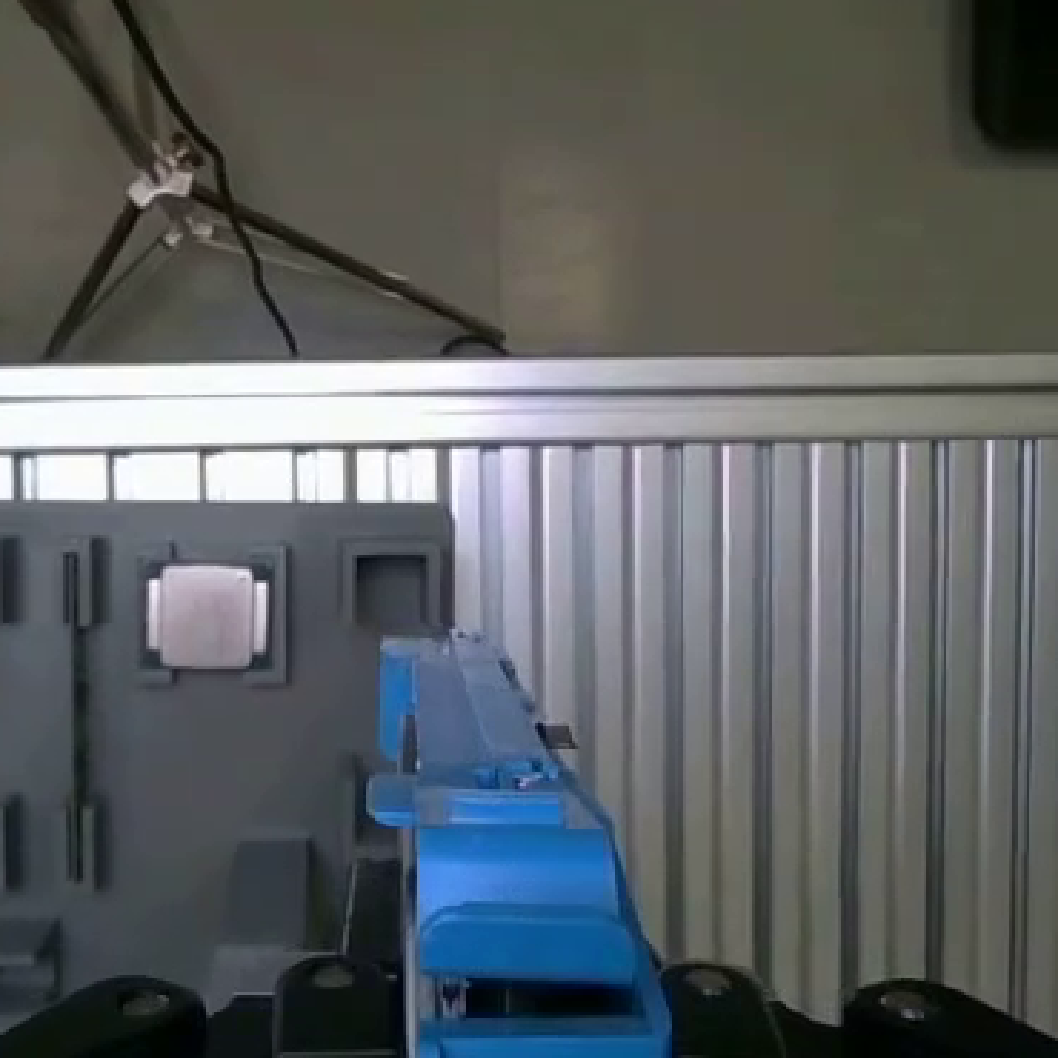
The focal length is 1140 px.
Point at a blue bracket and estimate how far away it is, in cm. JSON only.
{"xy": [541, 1030], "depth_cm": 9.7}
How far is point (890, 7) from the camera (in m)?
1.327
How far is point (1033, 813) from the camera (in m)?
0.507
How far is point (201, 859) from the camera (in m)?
0.477
